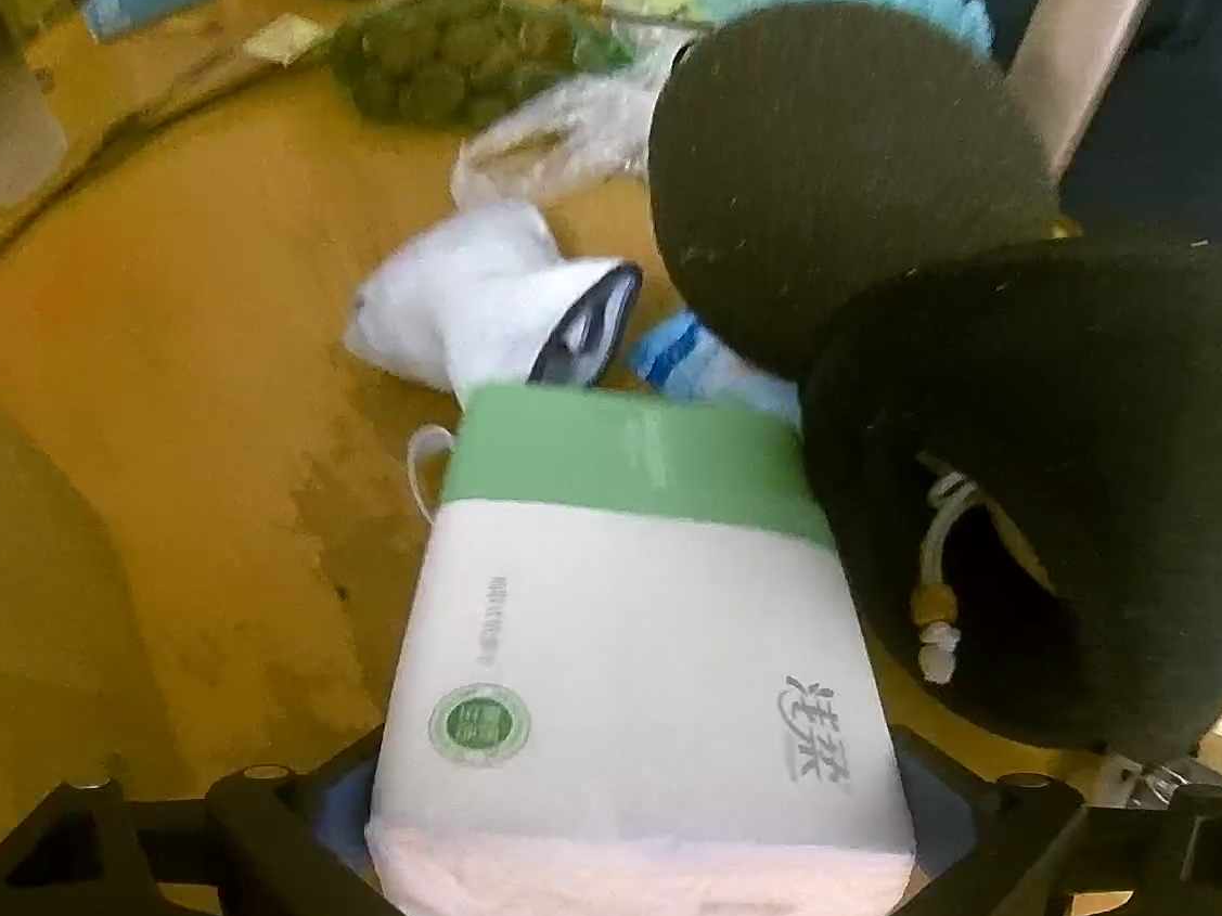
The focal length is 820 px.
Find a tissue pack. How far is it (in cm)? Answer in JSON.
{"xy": [638, 747], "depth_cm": 12.2}
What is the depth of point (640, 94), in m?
0.315
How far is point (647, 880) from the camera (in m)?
0.114
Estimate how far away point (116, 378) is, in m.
0.284
